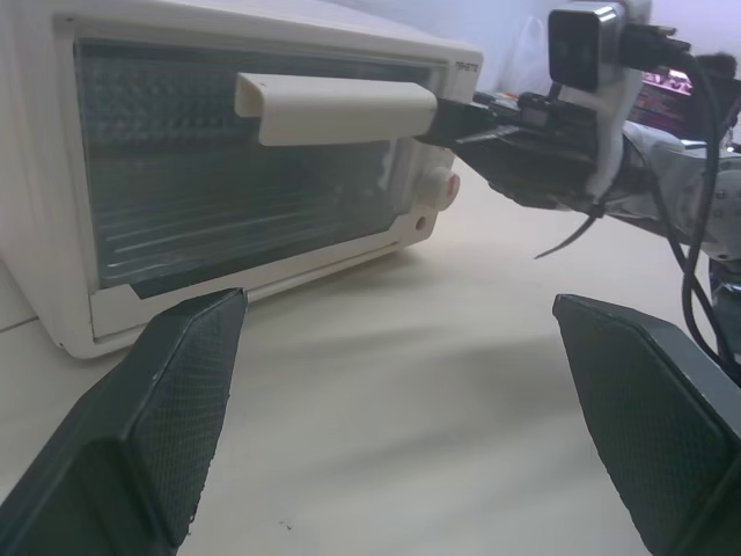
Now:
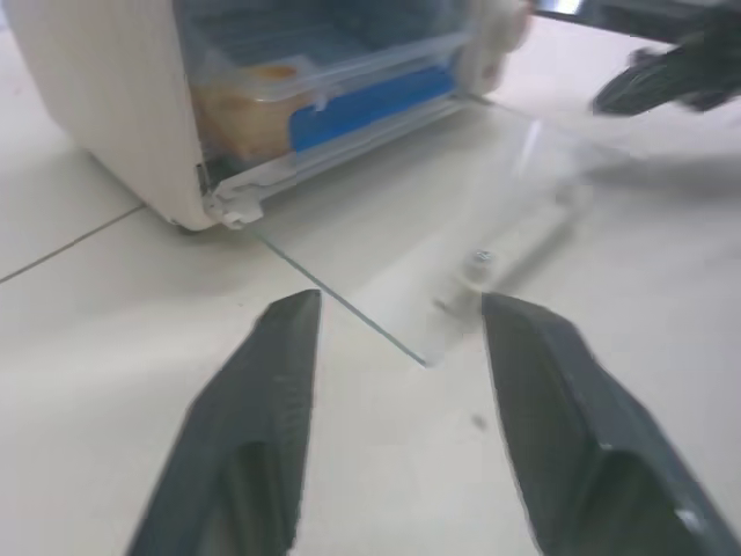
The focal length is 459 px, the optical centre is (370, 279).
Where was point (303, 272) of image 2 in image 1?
hidden
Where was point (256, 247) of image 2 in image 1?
hidden
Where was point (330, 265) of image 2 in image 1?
hidden
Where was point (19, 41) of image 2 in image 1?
out of view
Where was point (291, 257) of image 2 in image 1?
hidden
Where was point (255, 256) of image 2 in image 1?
hidden
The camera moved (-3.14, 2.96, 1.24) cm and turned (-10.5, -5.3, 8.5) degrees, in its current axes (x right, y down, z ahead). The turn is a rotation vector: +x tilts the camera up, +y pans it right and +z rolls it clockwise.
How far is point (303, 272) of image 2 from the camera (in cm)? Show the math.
Same point in image 1: hidden, so can't triangulate
Estimated depth ~ 24.2 cm
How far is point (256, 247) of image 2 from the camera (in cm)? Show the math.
Same point in image 1: hidden, so can't triangulate
Estimated depth ~ 25.3 cm
